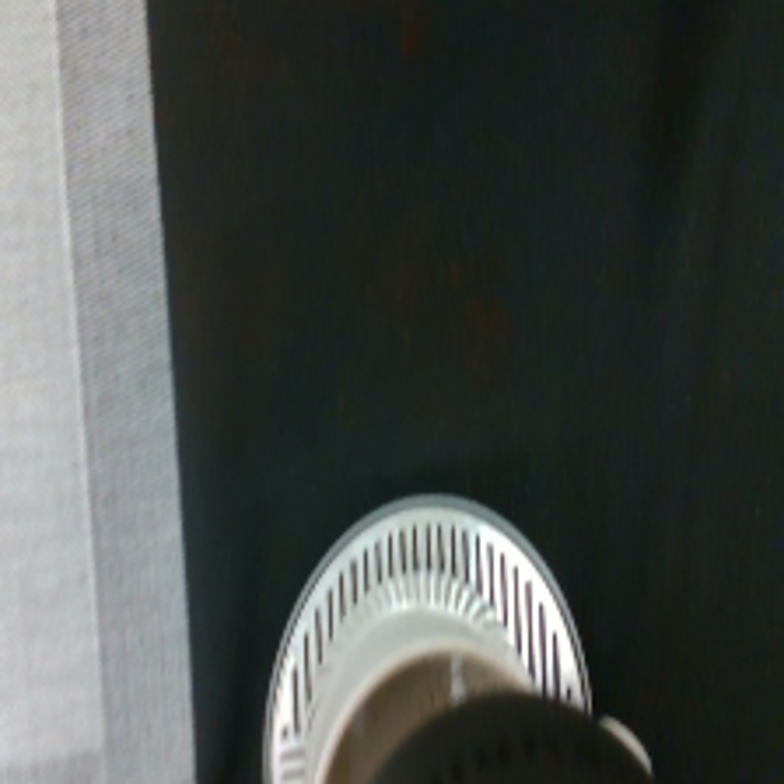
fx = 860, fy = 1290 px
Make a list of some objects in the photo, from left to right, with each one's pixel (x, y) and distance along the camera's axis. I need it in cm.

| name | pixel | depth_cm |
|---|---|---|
| white cloth | [92, 572] | 40.4 |
| white slotted saucer | [414, 579] | 38.5 |

